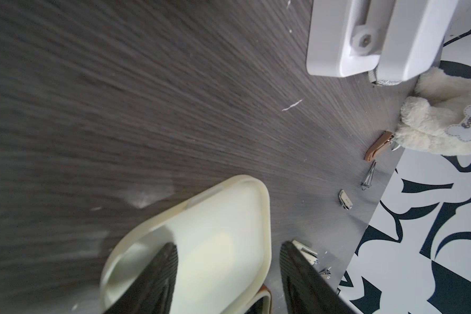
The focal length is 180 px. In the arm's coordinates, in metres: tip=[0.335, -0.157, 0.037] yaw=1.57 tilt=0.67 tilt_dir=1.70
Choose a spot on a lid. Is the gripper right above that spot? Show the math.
Lid: at (217, 226)
Where the gripper would land: (207, 233)
Error right in the picture ~ 0.008 m
Error up in the picture ~ 0.001 m
Picture right, in the arm's axes = (cos(yaw), sin(yaw)) = (cos(1.57), sin(1.57)) = (0.001, 1.000)
Picture up, in the arm's axes = (-sin(yaw), cos(yaw)) = (-1.000, 0.001)
Move = error right * picture right + error up * picture up = 0.008 * (0.001, 1.000) + 0.001 * (-1.000, 0.001) = (-0.001, 0.008) m
New position = tip + move = (0.335, -0.157) + (-0.001, 0.008) = (0.334, -0.149) m
Distance to move = sqrt((-0.001)**2 + 0.008**2) = 0.008 m
Lined up (within 0.02 m)? 0.008 < 0.02, so yes
